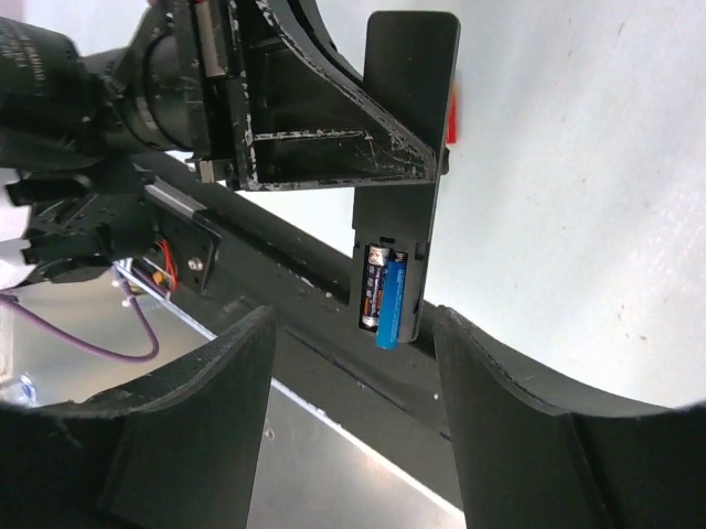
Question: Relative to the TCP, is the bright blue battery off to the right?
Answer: Yep

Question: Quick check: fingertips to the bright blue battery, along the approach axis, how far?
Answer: 4.0 centimeters

